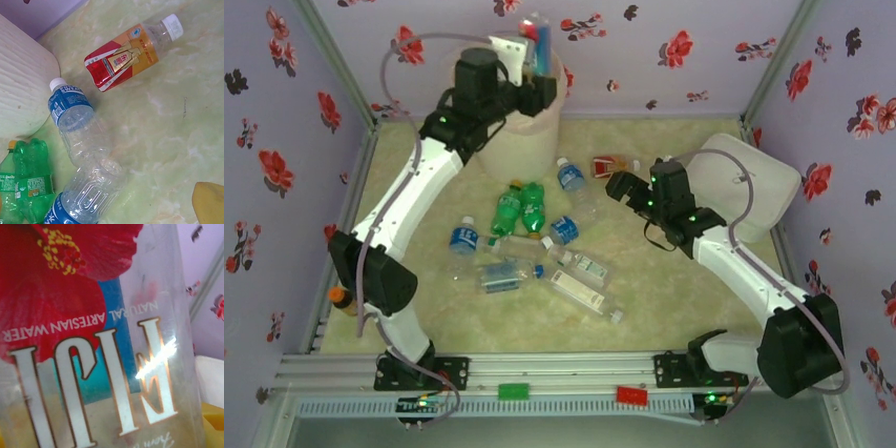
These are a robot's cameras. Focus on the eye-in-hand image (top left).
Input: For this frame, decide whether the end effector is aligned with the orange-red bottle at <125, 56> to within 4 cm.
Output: Nope.
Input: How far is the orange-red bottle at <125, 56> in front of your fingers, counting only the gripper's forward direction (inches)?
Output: Approx. 7.5 in.
